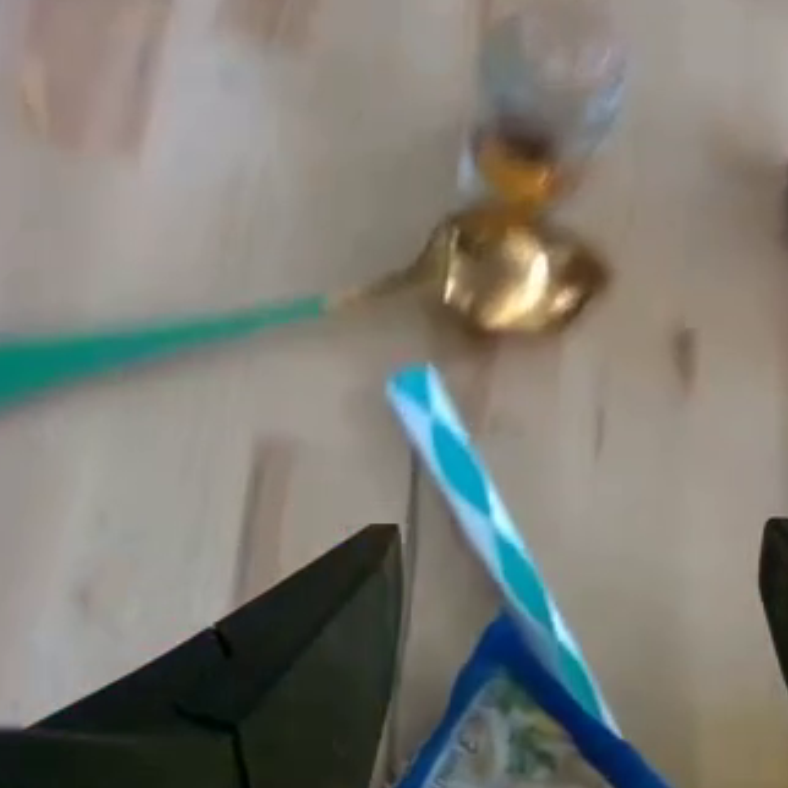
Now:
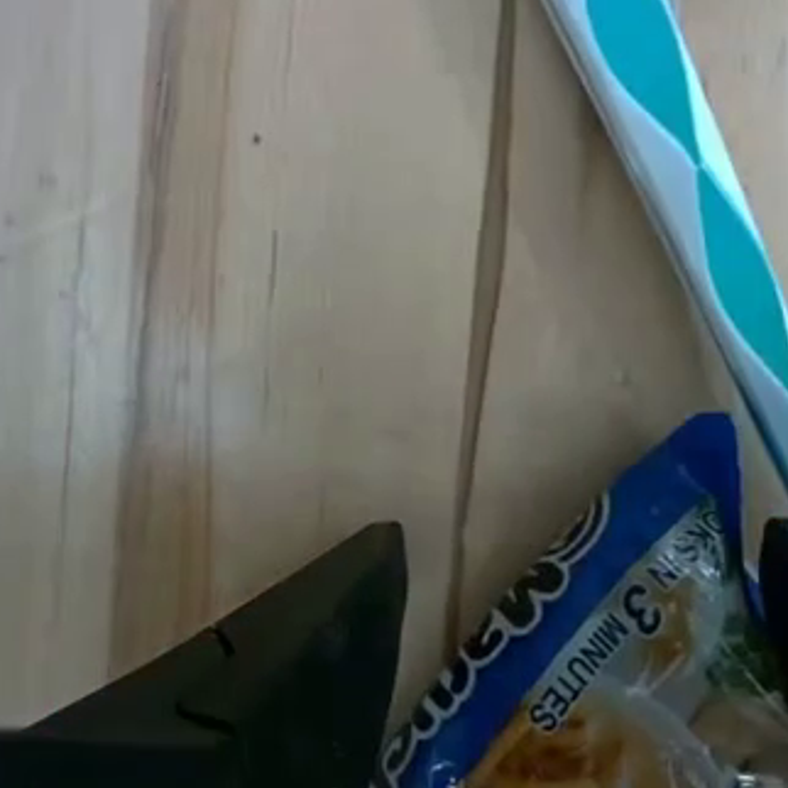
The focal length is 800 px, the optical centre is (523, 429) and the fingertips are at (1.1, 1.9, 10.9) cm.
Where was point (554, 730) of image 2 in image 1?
out of view
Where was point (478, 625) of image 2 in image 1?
[395, 765]
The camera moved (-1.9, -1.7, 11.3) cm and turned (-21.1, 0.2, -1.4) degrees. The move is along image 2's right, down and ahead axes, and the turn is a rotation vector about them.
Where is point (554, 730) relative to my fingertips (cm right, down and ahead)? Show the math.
Same point in image 1: out of view, so can't triangulate
Depth ≈ 9.3 cm
Right of the camera = (x − centre x) × depth / focal length = (554 − 523) × 9.3 / 800 = 0.4 cm
Down from the camera = (y − centre y) × depth / focal length = (730 − 429) × 9.3 / 800 = 3.5 cm
From the fingertips = (right, down, depth) − fingertips = (0.4, 3.5, 9.3) − (1.1, 1.9, 10.9) = (-0.7, 1.6, -1.6) cm
If I closed now, would that point be between the fingertips? yes
